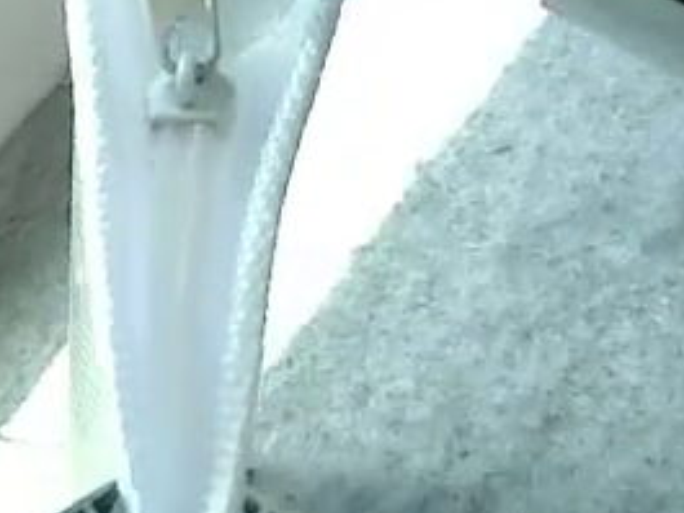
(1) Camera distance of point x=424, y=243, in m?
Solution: about 0.347 m
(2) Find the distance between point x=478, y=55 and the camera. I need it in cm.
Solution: about 39.5 cm
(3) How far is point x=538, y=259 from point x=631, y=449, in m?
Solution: about 0.068 m
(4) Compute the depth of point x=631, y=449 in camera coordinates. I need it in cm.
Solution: about 27.1 cm
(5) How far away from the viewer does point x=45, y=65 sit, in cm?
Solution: about 53.2 cm
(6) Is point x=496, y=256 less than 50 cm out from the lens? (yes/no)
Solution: yes
